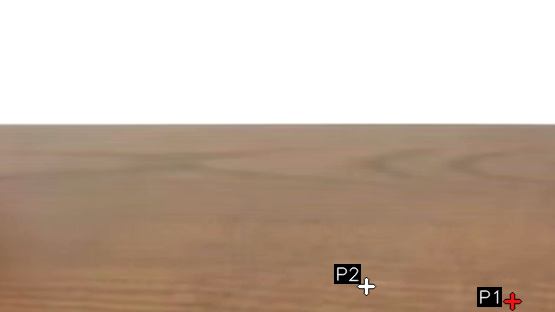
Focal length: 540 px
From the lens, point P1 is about 33.0 centimeters away.
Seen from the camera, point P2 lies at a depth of 36.5 centimeters.
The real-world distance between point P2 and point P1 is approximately 10.0 centimeters.
